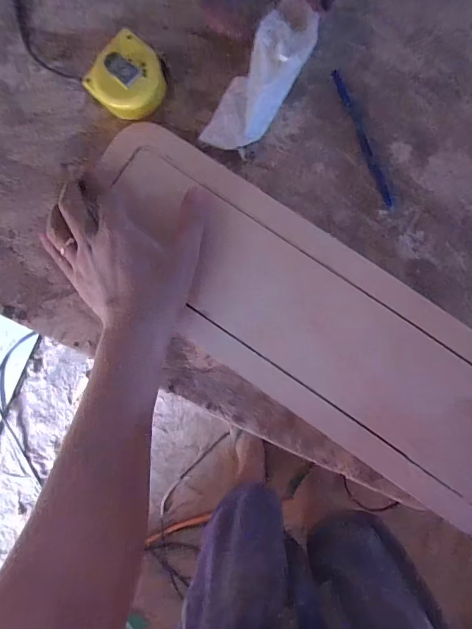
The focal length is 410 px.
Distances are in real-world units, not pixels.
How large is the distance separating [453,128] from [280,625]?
569 mm

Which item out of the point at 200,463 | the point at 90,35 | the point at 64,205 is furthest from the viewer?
the point at 200,463

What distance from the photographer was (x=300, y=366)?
372 millimetres

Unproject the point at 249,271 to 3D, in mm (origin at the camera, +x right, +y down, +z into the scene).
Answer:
(13, -39, 374)

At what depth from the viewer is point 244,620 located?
0.501 m

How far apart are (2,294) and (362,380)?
1.188 ft

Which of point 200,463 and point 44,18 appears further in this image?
point 200,463

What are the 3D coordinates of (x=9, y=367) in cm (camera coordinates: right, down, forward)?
(-68.3, 16.1, 122.4)

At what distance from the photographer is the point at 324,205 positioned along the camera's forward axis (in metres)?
0.383

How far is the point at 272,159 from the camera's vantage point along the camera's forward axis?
0.384 meters

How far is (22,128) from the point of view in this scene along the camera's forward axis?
412mm

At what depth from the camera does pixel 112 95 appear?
0.377 metres

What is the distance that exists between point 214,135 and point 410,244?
8.24 inches

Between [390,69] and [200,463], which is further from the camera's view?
[200,463]

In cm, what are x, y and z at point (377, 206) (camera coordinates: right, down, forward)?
(13.2, -10.1, 37.7)

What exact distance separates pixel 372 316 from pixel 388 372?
0.052 m

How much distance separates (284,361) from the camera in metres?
0.374

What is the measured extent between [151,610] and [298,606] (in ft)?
2.534

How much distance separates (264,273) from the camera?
375mm

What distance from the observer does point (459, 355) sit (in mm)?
355

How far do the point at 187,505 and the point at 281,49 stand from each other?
1154 millimetres

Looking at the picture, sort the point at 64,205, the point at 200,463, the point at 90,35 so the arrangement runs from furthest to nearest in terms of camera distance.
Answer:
the point at 200,463 → the point at 90,35 → the point at 64,205
